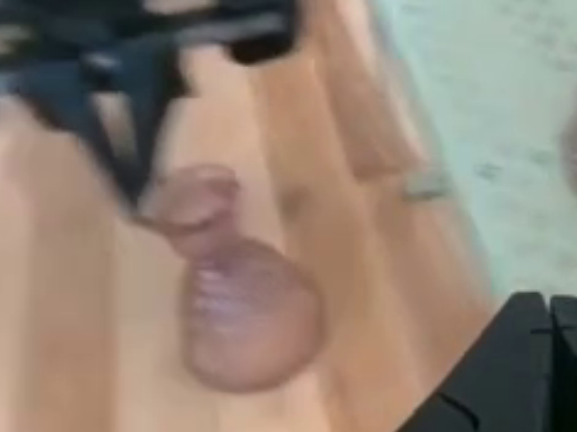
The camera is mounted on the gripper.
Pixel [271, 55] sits 0.413 metres from the camera.
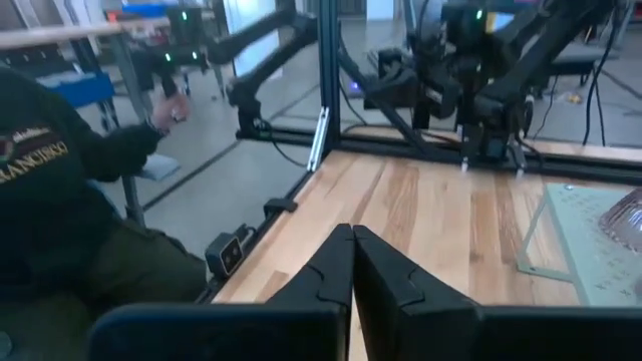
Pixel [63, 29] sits 2.734 metres from the camera.
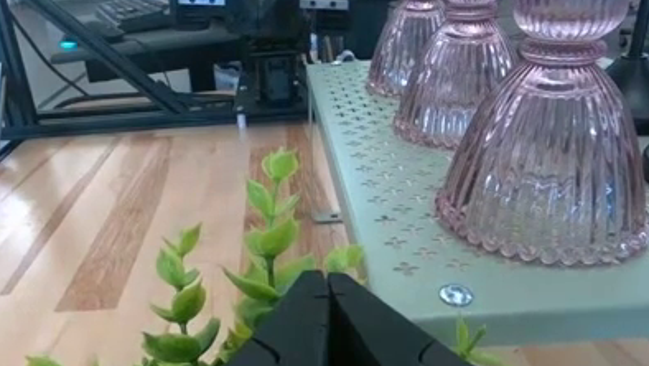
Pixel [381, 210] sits 0.209 metres from the camera.
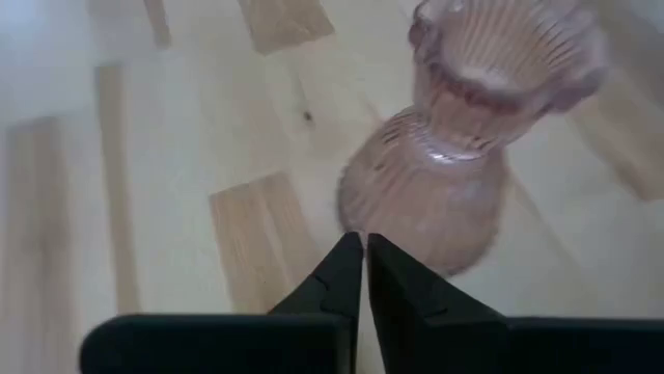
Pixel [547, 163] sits 0.158 metres from the camera.
